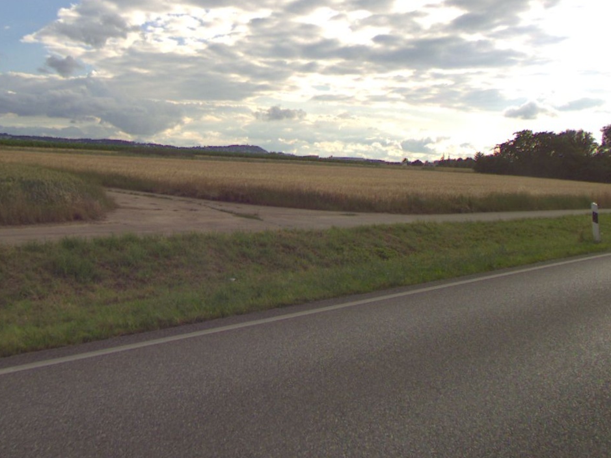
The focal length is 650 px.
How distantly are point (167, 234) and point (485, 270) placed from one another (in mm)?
6485

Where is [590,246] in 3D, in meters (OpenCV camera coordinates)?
(6.10, 0.33, 15.51)

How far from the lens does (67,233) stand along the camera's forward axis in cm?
1278

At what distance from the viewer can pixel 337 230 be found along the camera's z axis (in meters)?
15.9

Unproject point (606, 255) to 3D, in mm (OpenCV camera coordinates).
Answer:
(5889, 461, 14210)

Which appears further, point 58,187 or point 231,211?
point 231,211

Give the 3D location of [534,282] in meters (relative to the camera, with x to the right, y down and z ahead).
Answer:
(3.30, 0.72, 10.35)

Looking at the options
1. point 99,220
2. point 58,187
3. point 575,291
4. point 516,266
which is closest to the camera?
point 575,291

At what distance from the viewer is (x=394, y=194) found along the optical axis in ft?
87.9

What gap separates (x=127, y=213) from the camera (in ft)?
57.7

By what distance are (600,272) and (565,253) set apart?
2.53m

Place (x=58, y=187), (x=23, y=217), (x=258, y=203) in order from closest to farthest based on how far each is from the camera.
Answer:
(x=23, y=217) → (x=58, y=187) → (x=258, y=203)

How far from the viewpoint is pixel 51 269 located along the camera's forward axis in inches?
377

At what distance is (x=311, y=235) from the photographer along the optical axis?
1517cm

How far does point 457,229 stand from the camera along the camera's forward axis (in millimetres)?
19420

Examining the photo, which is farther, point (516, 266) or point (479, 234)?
point (479, 234)

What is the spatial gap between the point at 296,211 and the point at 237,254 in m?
9.98

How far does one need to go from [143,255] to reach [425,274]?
465 centimetres

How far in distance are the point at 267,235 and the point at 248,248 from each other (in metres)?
1.40

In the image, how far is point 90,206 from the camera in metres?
16.3

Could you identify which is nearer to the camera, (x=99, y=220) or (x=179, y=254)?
(x=179, y=254)

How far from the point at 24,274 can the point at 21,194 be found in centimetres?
561

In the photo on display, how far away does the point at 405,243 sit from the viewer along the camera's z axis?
1658 centimetres
